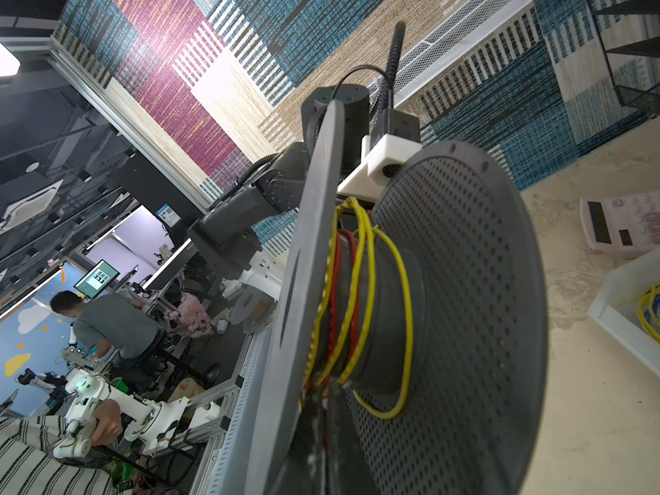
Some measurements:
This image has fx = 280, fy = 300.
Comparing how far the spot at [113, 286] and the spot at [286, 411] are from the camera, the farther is the spot at [113, 286].
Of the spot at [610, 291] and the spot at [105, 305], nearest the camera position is the spot at [610, 291].
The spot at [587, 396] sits 36.9 centimeters from the camera.
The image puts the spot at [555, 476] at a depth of 34.1 centimeters.
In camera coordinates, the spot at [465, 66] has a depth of 61.3 centimeters.
